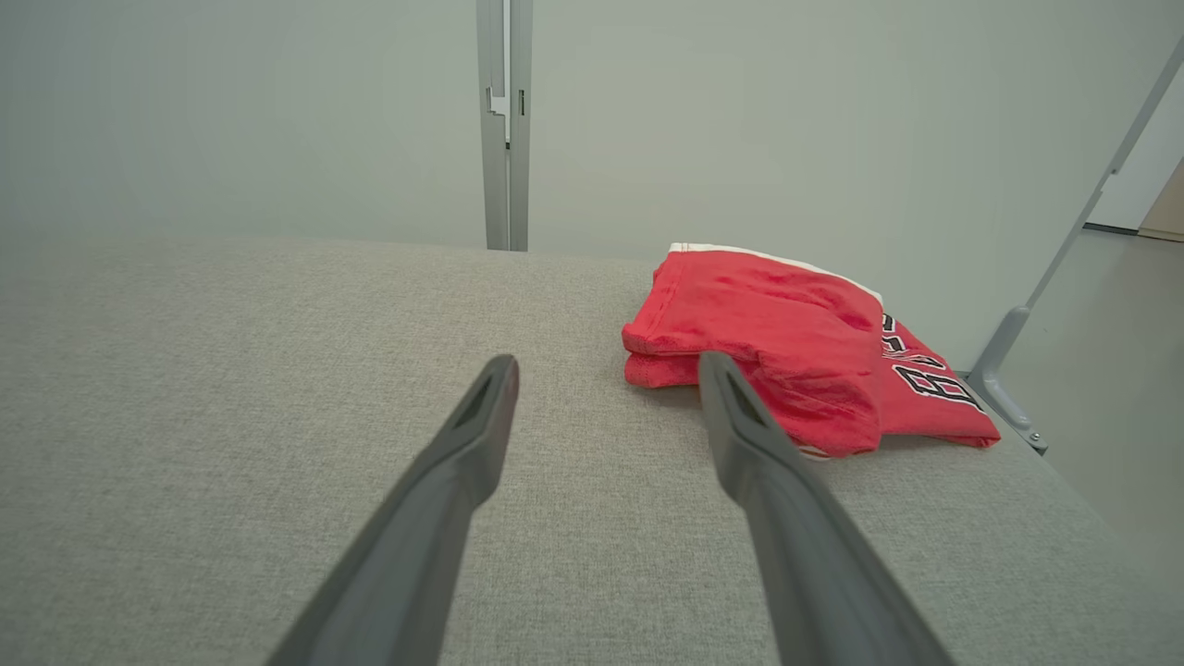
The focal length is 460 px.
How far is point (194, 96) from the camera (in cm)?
61.1
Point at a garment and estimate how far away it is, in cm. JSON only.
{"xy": [786, 343], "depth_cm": 24.6}
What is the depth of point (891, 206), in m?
0.730
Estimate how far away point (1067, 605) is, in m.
0.218
